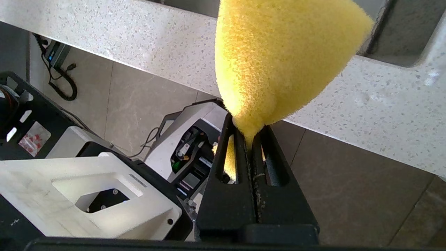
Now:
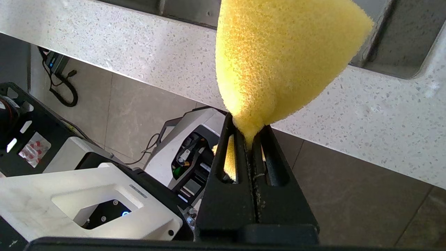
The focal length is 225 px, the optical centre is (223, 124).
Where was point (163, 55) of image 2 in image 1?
[164, 43]
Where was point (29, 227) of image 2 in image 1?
[30, 207]
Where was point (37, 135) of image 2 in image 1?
[37, 125]
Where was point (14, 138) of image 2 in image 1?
[14, 128]
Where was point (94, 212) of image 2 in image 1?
[94, 200]
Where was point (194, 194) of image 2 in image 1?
[193, 187]
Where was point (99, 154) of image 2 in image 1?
[98, 144]
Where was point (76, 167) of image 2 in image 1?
[76, 155]
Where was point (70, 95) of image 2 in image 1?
[70, 89]
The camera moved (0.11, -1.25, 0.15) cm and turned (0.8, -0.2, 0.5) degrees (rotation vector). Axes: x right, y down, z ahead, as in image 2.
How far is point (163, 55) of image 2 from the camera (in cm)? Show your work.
Same point in image 1: (164, 43)
Lens distortion: small
With the camera's turn undone = (164, 43) rotated by (-0.8, 0.2, -0.5) degrees = (164, 47)
Parallax in y = 47 − 55 = -8 px, too small to triangulate
Depth ≈ 33.5 cm
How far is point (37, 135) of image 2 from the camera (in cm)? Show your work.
Same point in image 1: (37, 125)
Lens distortion: small
With the camera's turn undone = (37, 125) rotated by (-0.8, 0.2, -0.5) degrees = (38, 130)
Parallax in y = 130 − 135 = -5 px, too small to triangulate
Depth ≈ 47.1 cm
